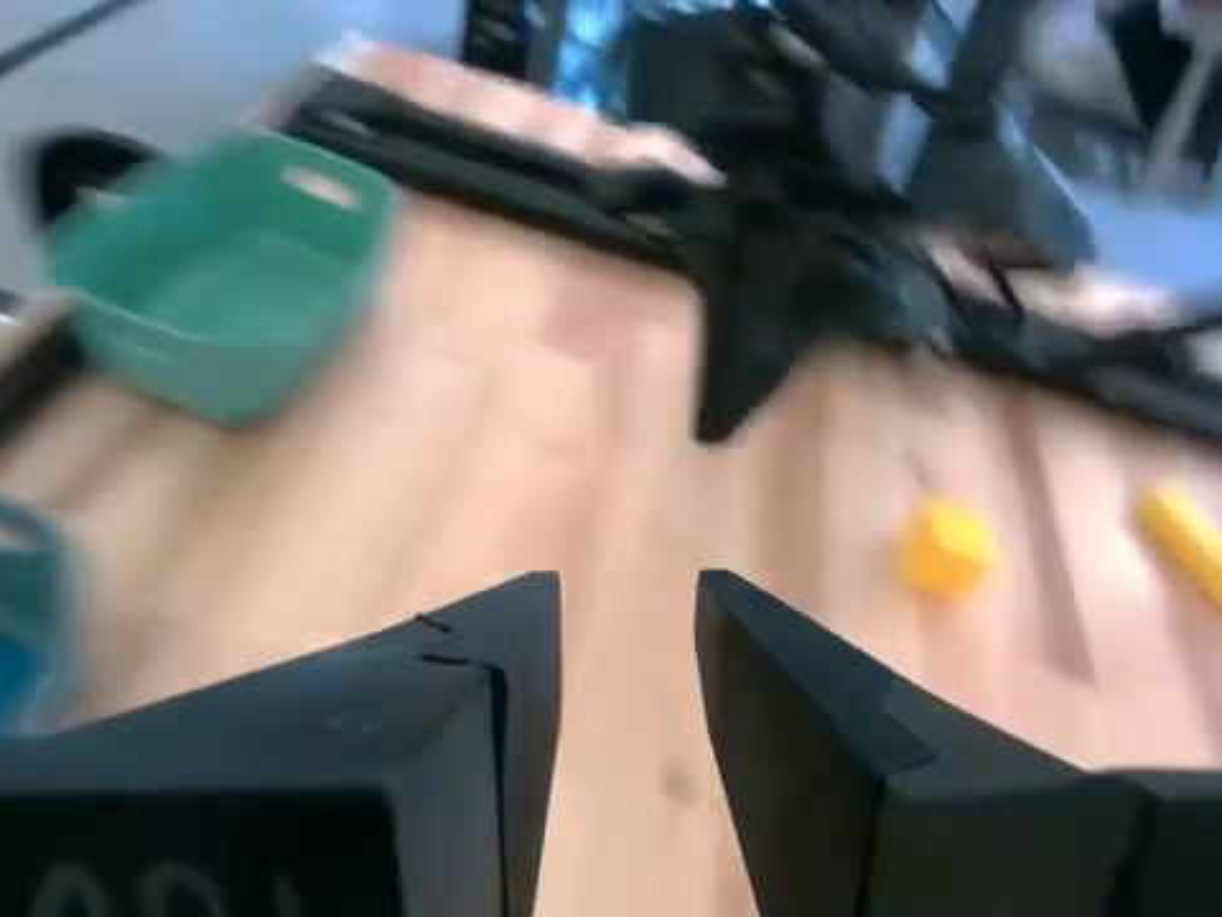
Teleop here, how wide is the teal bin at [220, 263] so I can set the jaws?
16.6cm

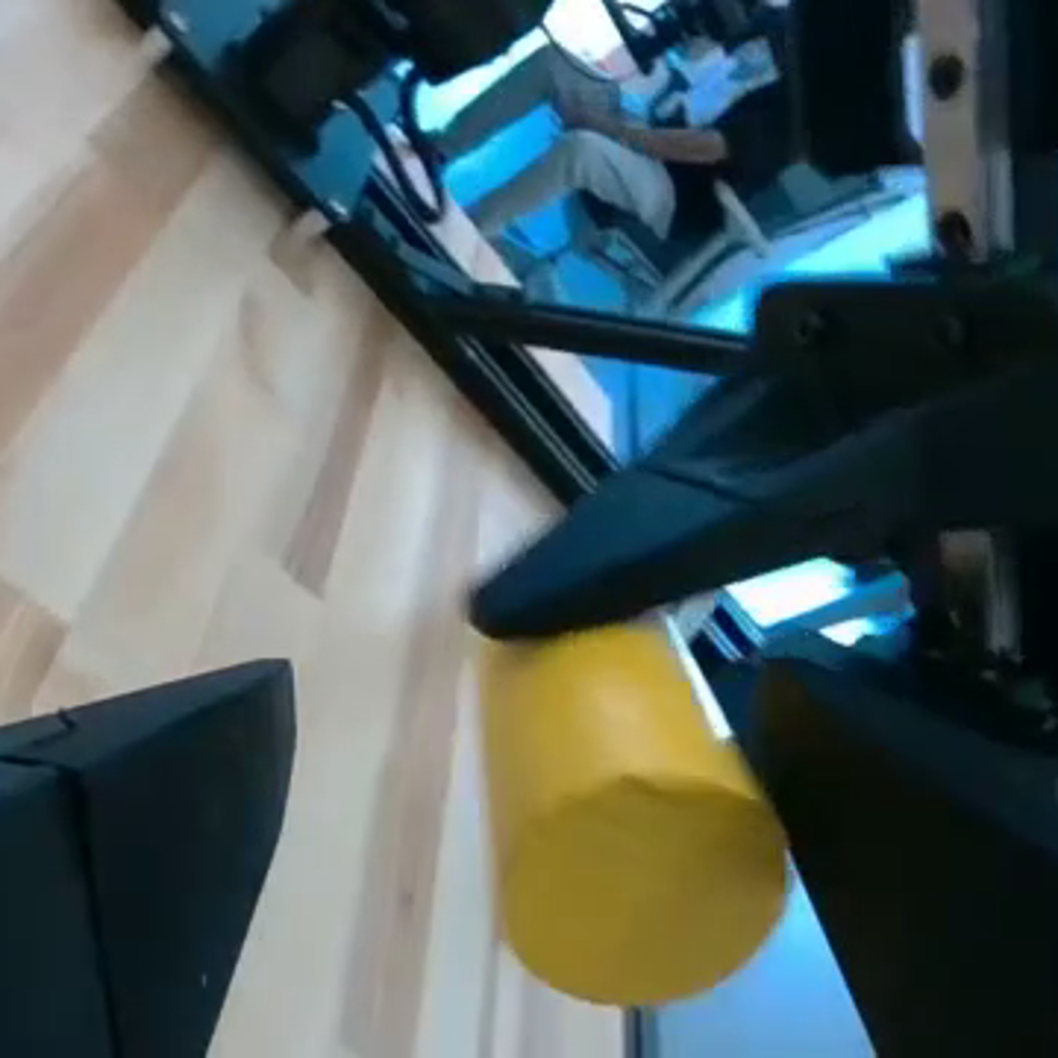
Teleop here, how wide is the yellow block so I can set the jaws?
2.8cm

